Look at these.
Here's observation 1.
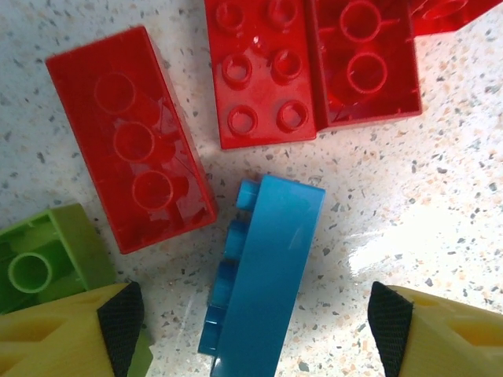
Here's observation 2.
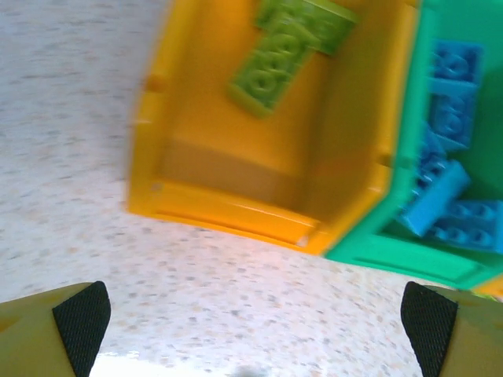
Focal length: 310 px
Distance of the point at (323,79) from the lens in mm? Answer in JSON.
{"value_mm": 229}
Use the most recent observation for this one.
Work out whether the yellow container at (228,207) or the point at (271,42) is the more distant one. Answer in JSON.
{"value": "point at (271,42)"}
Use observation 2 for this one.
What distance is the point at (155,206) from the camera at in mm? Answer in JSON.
{"value_mm": 161}
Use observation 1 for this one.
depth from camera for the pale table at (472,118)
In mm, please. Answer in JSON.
{"value_mm": 121}
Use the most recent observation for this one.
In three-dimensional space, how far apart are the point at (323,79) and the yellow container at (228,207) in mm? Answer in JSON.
{"value_mm": 130}
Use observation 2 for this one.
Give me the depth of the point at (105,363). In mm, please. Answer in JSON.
{"value_mm": 183}
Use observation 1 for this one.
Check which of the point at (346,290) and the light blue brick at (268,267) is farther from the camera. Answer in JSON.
{"value": "point at (346,290)"}
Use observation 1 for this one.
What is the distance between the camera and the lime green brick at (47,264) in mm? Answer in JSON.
{"value_mm": 95}
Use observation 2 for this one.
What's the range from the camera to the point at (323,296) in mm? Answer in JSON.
{"value_mm": 223}
